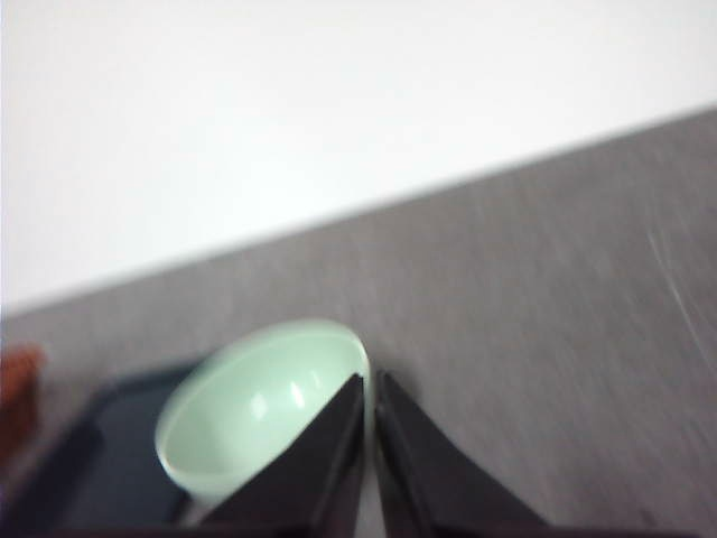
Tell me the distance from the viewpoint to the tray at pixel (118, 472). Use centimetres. about 37.1 centimetres
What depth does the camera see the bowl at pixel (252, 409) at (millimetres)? about 324 millimetres
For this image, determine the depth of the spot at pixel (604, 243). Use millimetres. about 441 millimetres
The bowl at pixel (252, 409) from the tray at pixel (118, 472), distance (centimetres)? about 13.2 centimetres
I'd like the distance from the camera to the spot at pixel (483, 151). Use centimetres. about 68.4 centimetres
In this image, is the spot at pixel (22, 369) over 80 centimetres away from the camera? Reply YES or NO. NO
